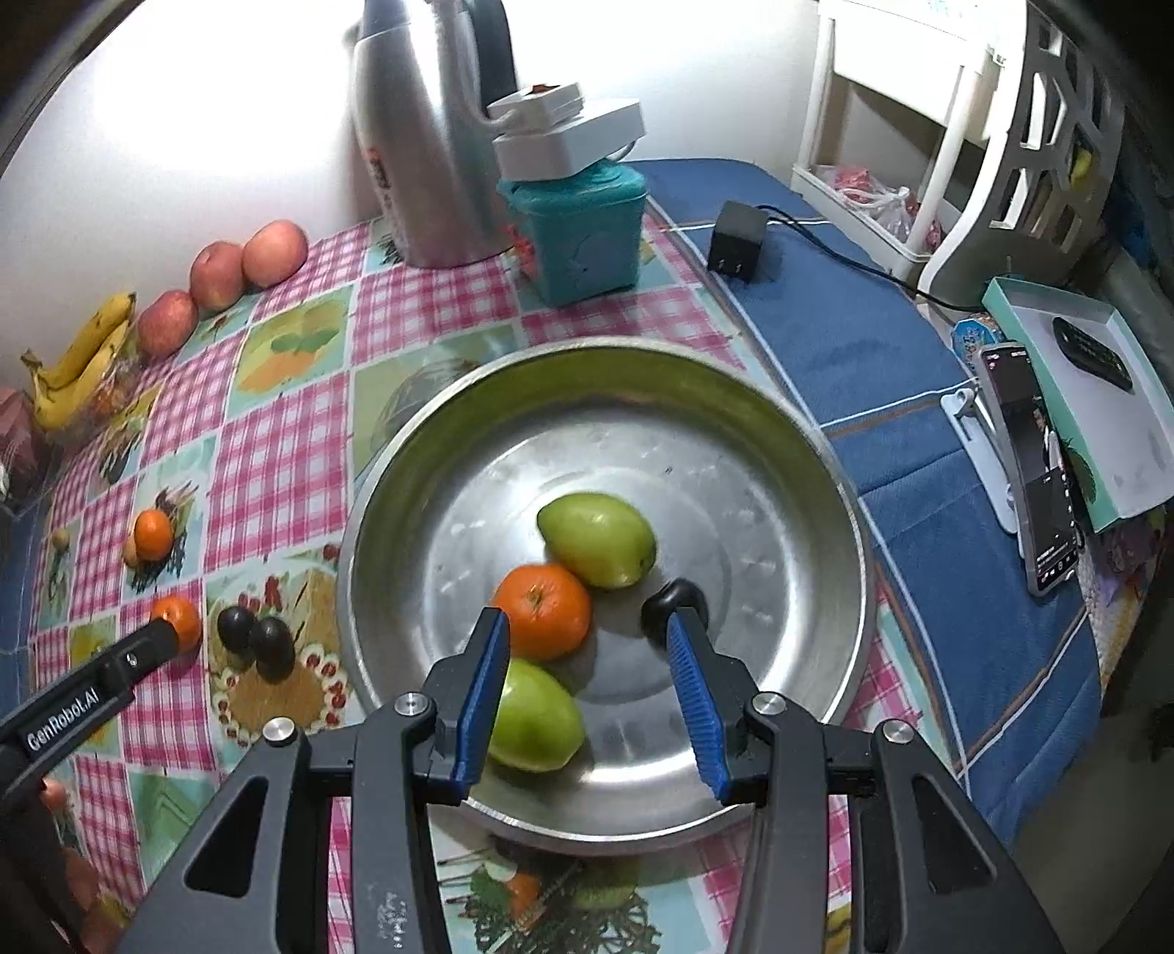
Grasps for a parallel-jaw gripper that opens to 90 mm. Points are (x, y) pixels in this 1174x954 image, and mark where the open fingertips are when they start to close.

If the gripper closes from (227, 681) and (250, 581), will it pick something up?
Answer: Yes

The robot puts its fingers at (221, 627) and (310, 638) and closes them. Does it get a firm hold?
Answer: Yes

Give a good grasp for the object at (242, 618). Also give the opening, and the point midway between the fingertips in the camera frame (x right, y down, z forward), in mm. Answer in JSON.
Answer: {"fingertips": [[253, 678], [270, 595]], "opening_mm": 48, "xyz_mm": [-174, 71, 188]}

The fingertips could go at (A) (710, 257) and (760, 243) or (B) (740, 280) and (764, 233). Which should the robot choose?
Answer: B

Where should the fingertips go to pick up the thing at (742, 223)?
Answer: [[701, 239], [772, 261]]

